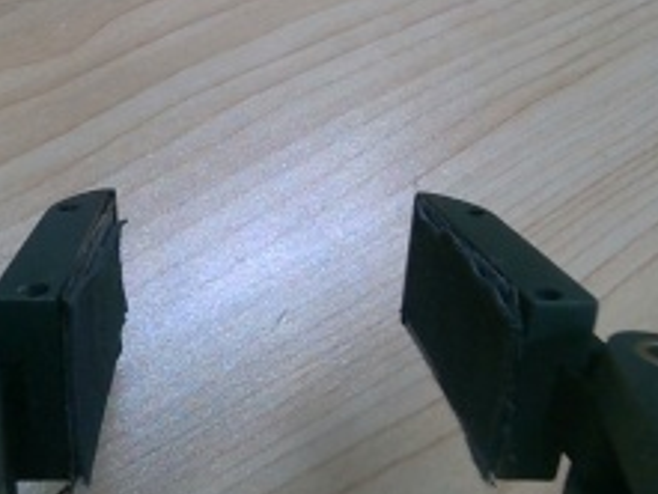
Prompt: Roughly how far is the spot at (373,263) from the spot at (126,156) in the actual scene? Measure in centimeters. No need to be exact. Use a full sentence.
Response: As the crow flies, the spot at (373,263) to the spot at (126,156) is 6 cm.

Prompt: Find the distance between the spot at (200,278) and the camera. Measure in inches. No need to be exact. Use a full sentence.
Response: The distance from the camera to the spot at (200,278) is 5 in.

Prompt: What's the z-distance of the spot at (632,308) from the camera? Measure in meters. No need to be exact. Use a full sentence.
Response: From the lens, the spot at (632,308) is about 0.16 m away.

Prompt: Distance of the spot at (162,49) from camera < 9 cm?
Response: no

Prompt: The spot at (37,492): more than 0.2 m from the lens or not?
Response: no

